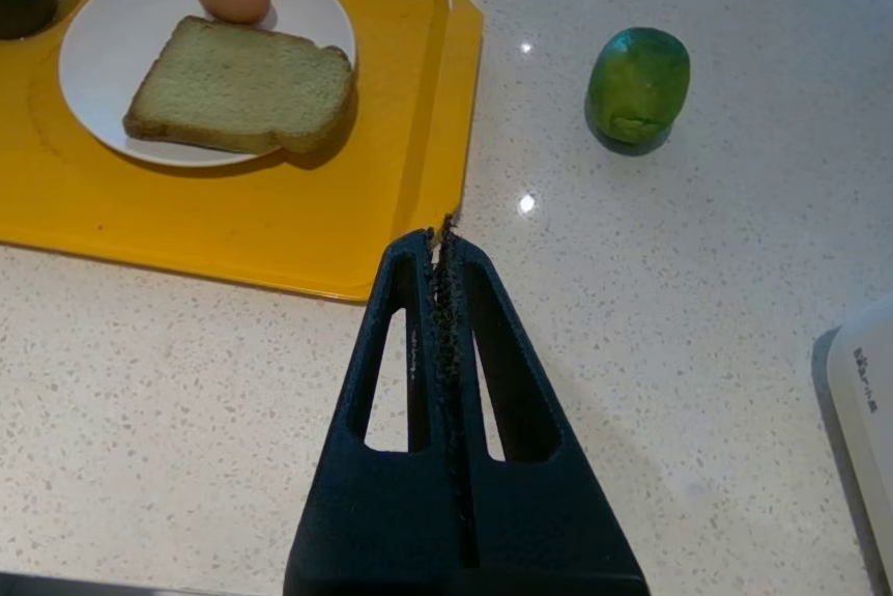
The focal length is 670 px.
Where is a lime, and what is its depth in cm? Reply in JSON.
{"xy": [639, 75], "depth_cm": 41.5}
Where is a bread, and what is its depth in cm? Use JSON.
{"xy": [243, 90], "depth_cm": 42.9}
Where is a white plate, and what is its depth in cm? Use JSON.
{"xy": [119, 30], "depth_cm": 47.3}
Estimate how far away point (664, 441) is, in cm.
36.7
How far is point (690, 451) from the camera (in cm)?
36.5
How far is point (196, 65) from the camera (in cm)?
44.3
